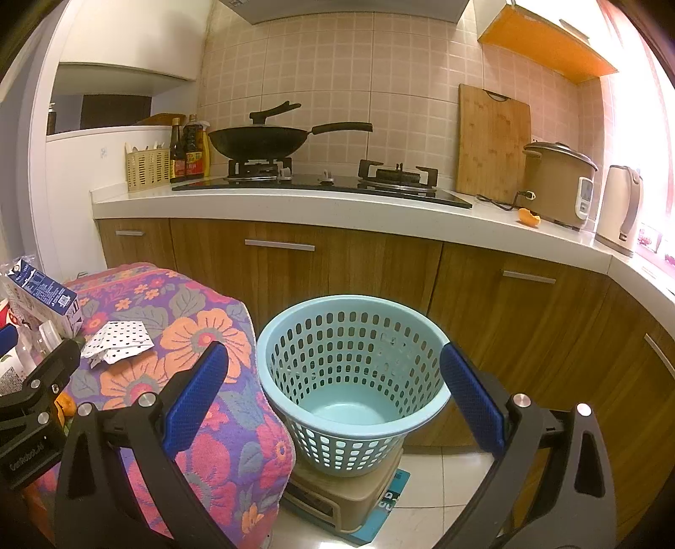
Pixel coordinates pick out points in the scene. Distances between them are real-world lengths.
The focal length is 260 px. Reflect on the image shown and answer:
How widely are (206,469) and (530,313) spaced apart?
604 millimetres

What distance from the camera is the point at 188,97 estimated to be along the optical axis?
873 millimetres

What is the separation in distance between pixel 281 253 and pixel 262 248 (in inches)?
1.62

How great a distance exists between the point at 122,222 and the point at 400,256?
73.1 cm

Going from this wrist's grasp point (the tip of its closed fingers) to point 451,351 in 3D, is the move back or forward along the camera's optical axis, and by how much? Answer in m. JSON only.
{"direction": "back", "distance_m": 0.035}

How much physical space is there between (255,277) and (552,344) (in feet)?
2.392

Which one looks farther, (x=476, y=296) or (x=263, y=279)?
(x=263, y=279)

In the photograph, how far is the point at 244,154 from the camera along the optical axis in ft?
2.151

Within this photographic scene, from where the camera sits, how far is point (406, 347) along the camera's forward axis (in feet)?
1.378

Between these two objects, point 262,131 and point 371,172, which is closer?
point 262,131

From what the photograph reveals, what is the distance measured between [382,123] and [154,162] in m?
0.845

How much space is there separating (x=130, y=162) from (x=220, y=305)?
30.20 inches

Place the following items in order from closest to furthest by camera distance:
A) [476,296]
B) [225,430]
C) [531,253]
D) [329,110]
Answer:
[225,430]
[531,253]
[476,296]
[329,110]

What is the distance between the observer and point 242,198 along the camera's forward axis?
445 mm

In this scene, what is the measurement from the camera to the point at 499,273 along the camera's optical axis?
1.402ft

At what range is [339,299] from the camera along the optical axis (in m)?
0.443

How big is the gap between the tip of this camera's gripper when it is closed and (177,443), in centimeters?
9.0

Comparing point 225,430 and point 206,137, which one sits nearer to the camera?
point 225,430

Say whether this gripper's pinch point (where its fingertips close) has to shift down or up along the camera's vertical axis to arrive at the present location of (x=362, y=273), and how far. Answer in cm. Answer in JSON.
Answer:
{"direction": "up", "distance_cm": 3.8}

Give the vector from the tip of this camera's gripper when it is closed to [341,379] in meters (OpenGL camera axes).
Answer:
(0.010, -0.178, -0.374)

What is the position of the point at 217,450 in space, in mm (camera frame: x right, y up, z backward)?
(-84, -124, -139)

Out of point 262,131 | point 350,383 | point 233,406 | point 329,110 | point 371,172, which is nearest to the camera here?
point 233,406

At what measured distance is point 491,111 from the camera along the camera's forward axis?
699mm

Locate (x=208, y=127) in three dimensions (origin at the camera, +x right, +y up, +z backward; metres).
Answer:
(-0.573, 0.660, -0.929)

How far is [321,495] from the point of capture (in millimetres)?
348

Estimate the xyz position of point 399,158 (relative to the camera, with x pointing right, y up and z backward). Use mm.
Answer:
(236, 433, -888)

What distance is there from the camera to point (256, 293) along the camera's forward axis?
546mm
